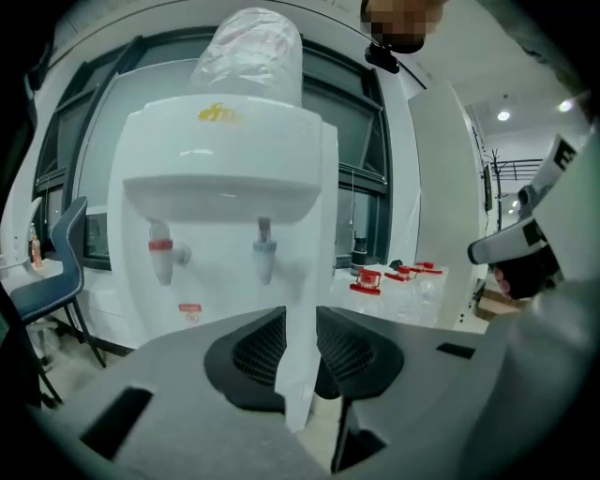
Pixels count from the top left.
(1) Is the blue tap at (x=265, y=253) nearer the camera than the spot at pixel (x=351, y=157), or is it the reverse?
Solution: the blue tap at (x=265, y=253)
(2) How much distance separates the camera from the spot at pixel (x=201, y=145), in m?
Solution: 0.11 m
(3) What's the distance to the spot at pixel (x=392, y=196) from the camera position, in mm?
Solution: 1060 mm
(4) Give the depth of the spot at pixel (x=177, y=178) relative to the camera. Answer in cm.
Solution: 11 cm
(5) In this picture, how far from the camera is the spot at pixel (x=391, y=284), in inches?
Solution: 22 in
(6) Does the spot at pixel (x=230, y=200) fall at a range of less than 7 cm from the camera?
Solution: no
